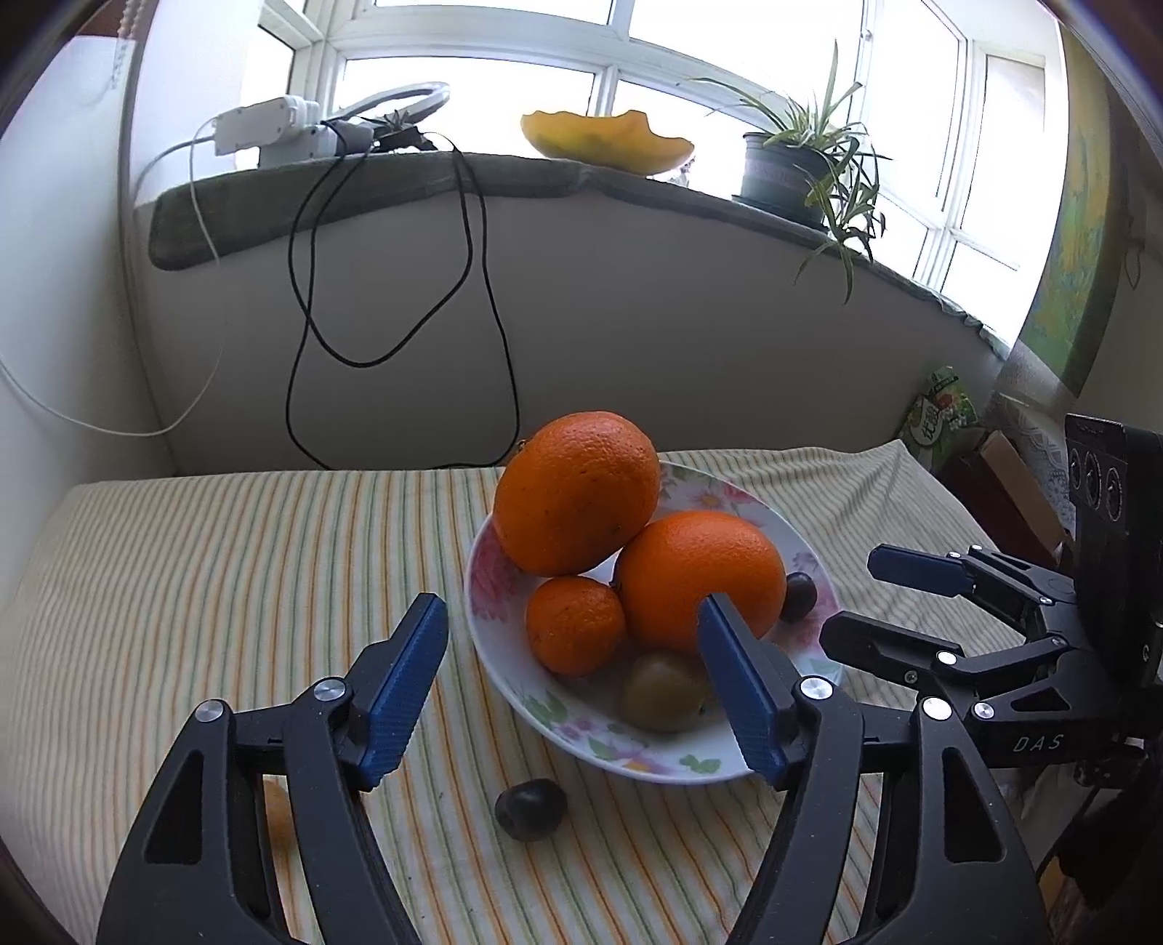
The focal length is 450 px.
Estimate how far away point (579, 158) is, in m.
0.353
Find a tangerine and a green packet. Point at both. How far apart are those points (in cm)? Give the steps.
Tangerine: pixel (575, 626), depth: about 15.0 cm
Green packet: pixel (942, 415), depth: about 59.9 cm
Gap in the image plane: about 69.2 cm
Depth gap = 59.9 - 15.0 = 44.9 cm
Total distance = sqrt(gap in the image plane^2 + depth gap^2) = sqrt(69.2^2 + 44.9^2) = 82.5 cm
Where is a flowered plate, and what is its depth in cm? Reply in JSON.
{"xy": [489, 640], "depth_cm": 15.7}
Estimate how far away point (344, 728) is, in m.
0.065
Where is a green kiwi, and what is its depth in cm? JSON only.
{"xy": [662, 691], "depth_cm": 14.3}
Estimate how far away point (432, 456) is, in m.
0.483
